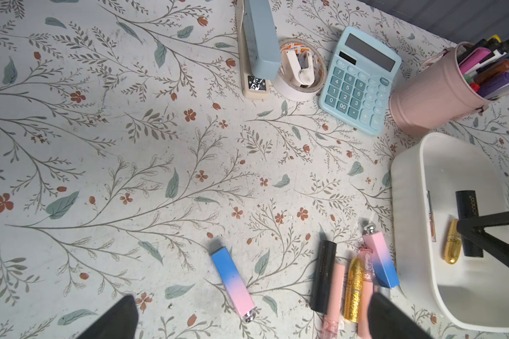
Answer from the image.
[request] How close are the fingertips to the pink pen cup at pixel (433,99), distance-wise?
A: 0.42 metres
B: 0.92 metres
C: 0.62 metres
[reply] A
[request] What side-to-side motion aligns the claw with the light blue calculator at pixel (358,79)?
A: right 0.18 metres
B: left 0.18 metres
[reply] A
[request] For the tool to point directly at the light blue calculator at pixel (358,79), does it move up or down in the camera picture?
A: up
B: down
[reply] A
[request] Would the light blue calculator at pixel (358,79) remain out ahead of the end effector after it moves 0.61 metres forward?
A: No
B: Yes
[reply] A
